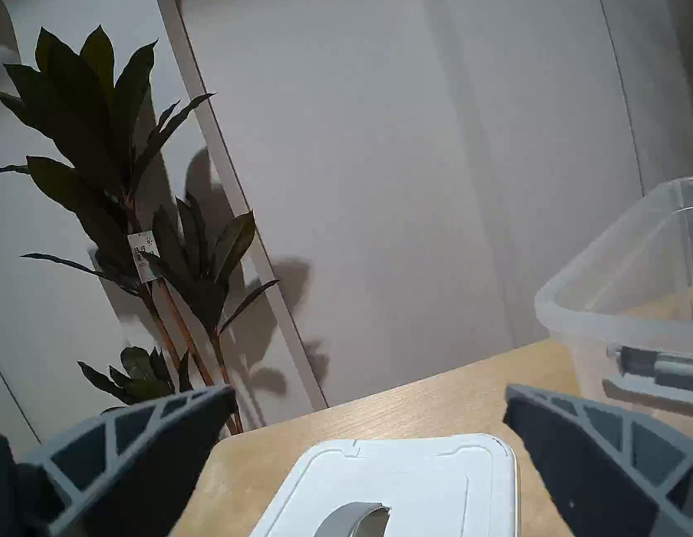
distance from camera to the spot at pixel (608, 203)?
approximately 122.7 cm

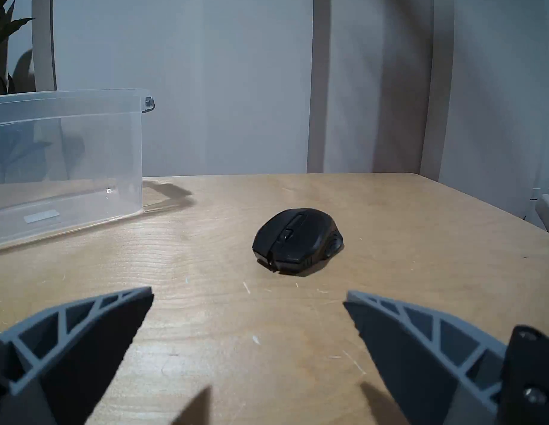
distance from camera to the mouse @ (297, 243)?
approximately 25.5 cm

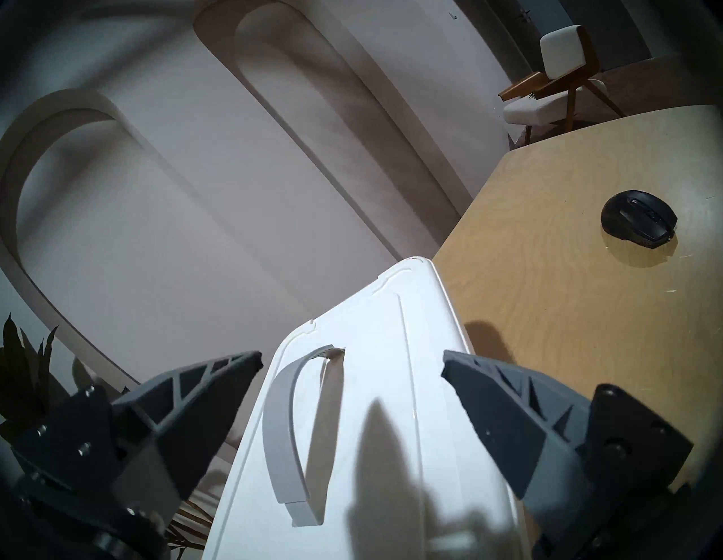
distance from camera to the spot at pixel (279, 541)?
approximately 13.8 cm

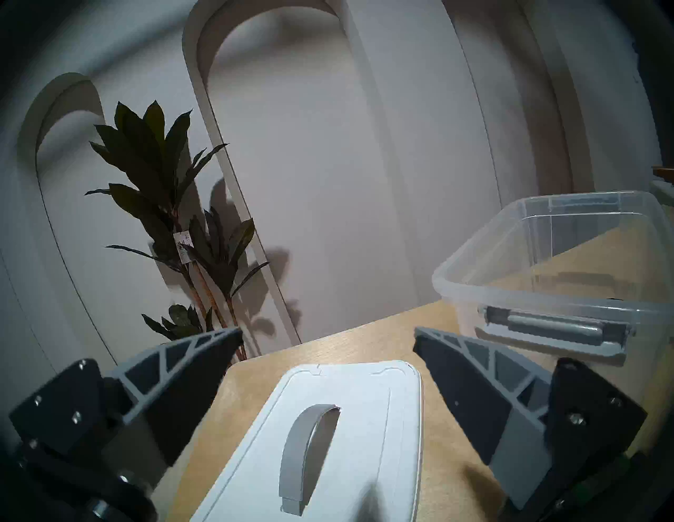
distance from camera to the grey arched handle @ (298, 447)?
approximately 22.8 cm

